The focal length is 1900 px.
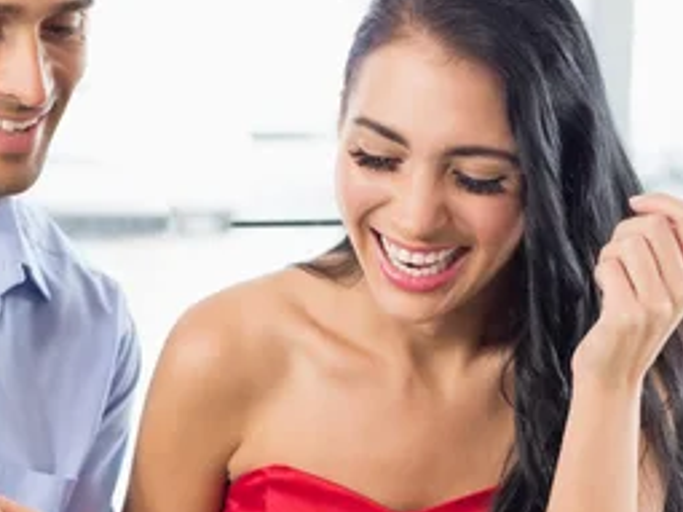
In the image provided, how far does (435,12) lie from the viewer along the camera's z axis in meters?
1.71

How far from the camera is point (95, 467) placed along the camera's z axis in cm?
174

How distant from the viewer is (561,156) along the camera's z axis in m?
1.71

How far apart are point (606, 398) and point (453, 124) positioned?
0.28m

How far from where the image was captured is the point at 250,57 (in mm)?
4713

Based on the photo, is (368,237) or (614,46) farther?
(614,46)

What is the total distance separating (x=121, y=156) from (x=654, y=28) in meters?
1.40

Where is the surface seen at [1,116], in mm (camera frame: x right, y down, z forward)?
(-290, -119, 1604)

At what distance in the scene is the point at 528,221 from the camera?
67.0 inches

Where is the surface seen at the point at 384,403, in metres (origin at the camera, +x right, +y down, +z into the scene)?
(0.04, 0.15, 1.91)

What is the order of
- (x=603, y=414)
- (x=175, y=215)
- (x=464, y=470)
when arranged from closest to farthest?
(x=603, y=414), (x=464, y=470), (x=175, y=215)

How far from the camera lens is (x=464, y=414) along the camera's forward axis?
6.25ft

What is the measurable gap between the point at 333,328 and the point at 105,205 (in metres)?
2.88

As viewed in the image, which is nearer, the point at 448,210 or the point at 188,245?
the point at 448,210

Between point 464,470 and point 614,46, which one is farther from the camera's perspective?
point 614,46

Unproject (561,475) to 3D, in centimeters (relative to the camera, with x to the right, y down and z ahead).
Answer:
(18, 18, 160)

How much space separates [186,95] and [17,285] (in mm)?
3020

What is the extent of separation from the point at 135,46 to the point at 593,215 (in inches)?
118

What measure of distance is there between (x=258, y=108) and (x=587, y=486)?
3249mm

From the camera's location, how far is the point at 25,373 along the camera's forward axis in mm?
1712

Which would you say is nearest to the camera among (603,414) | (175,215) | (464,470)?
(603,414)

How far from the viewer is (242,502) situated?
73.4 inches

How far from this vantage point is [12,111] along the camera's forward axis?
5.25 feet
